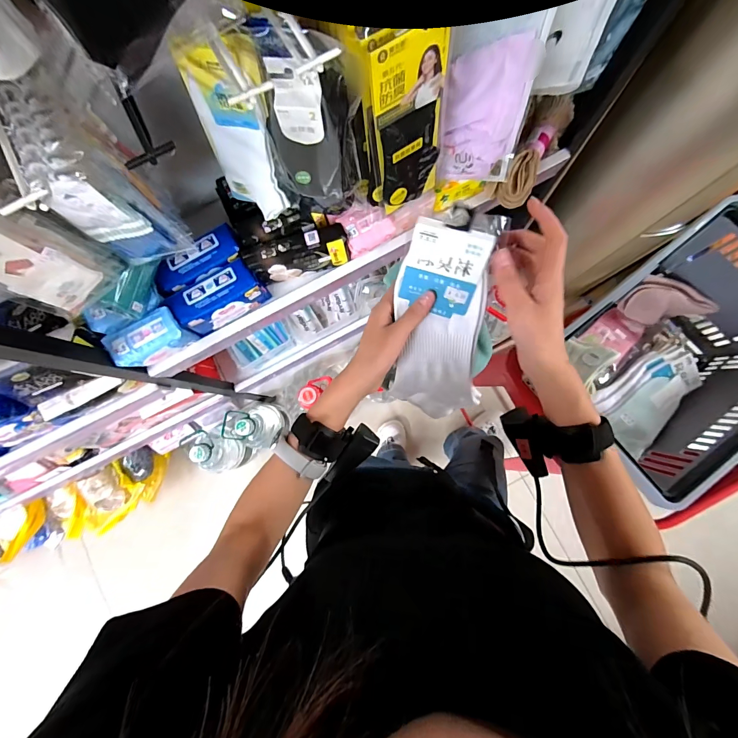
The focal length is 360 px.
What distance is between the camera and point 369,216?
0.59 m

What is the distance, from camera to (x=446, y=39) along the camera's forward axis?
14.49 inches

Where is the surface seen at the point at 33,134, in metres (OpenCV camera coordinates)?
(-0.324, -0.226, 0.343)

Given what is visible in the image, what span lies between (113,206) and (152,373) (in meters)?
0.35

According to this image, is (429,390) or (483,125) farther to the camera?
(483,125)

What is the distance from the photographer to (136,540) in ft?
4.66

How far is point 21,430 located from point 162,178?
21.30 inches

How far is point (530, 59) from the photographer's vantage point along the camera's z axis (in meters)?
0.43

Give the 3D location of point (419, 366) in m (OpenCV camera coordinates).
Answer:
(0.054, -0.003, 0.387)

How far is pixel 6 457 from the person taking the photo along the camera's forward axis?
0.74 m

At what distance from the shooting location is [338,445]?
38.9 cm

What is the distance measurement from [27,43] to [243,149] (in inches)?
9.64

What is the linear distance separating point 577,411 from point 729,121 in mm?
753

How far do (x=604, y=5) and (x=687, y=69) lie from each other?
350 millimetres

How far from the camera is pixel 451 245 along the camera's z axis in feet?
1.06

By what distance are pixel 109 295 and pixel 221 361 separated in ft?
1.86

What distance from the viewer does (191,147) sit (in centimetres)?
60.1

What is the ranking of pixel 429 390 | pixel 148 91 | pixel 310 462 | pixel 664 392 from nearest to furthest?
pixel 310 462 < pixel 429 390 < pixel 148 91 < pixel 664 392

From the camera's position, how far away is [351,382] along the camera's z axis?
35.5cm

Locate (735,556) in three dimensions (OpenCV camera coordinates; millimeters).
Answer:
(1378, 707, 1341)

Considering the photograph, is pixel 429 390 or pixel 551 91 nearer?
pixel 429 390

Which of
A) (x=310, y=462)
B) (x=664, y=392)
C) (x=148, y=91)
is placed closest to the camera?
(x=310, y=462)

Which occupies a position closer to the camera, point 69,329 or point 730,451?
point 730,451
